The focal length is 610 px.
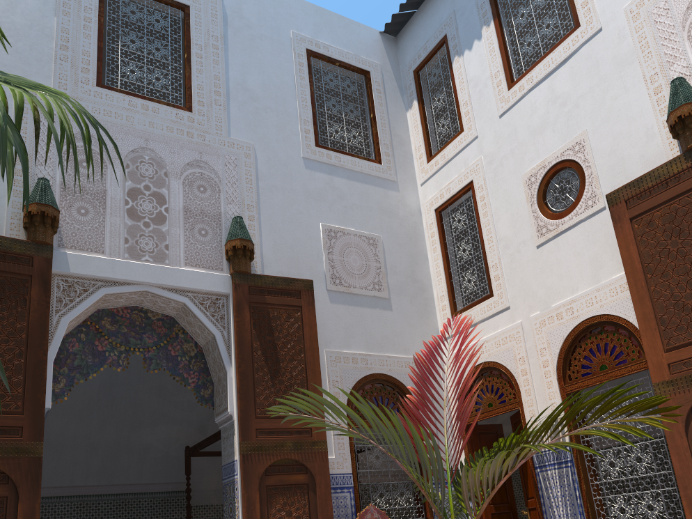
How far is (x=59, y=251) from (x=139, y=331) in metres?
0.69

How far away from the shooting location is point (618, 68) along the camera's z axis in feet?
12.7

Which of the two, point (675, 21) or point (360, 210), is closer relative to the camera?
point (675, 21)

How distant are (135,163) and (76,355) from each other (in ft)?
4.31

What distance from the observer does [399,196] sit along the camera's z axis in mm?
5308

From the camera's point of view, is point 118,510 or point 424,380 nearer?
point 424,380

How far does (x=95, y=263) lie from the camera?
367 centimetres

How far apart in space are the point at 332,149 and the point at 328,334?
1620 mm

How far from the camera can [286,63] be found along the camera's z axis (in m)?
5.27

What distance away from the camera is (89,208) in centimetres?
382

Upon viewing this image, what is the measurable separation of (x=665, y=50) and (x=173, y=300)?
3207 millimetres

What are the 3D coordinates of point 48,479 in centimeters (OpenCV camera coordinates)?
(-276, 202, 540)

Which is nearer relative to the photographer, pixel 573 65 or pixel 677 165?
pixel 677 165

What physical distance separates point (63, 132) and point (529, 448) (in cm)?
260

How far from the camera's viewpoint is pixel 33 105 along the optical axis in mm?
2948

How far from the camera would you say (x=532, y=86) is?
4474 millimetres

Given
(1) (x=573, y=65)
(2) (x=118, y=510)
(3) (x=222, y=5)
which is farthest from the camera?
(2) (x=118, y=510)

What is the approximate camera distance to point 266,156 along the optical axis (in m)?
4.74

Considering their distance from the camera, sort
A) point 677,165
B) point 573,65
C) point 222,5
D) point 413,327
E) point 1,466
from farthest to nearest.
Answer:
1. point 222,5
2. point 413,327
3. point 573,65
4. point 677,165
5. point 1,466

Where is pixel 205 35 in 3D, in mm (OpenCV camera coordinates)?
(-1062, -1671, 4926)

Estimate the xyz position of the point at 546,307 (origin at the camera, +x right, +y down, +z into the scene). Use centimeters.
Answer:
(132, 32, 400)

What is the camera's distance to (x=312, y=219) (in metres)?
4.71

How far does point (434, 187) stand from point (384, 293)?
109 centimetres
